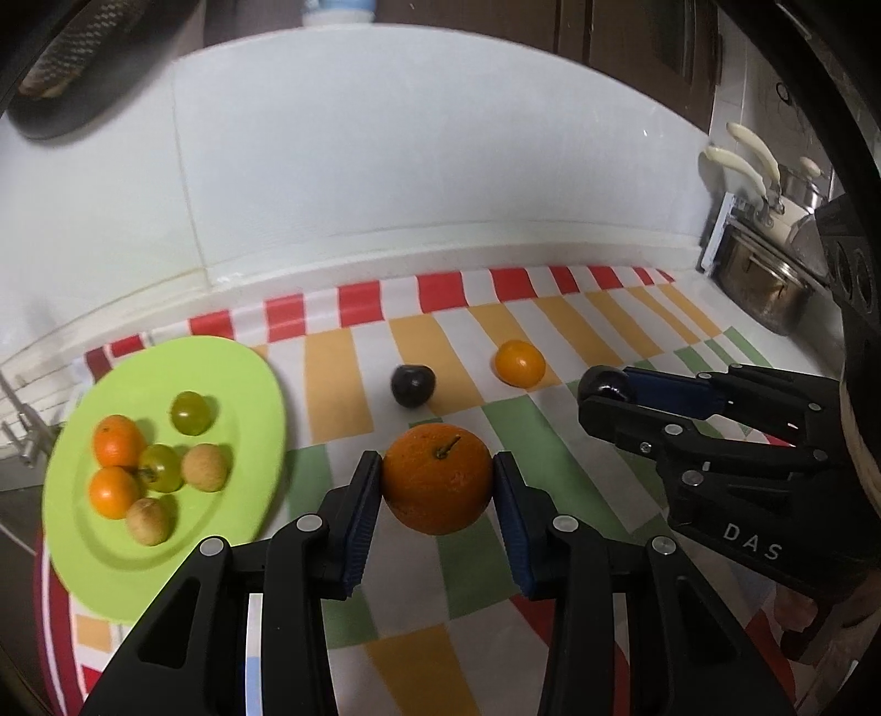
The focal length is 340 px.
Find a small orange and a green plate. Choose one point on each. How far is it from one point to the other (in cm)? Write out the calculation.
Small orange: pixel (519, 364), depth: about 21.6 cm
Green plate: pixel (243, 375), depth: about 20.1 cm
Difference across the image: about 18.4 cm
Depth difference = 21.6 - 20.1 = 1.5 cm
Straight-line distance = sqrt(difference across the image^2 + depth difference^2) = sqrt(18.4^2 + 1.5^2) = 18.5 cm
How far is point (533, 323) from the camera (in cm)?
28.6
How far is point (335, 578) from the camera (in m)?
0.062
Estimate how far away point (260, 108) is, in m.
0.161
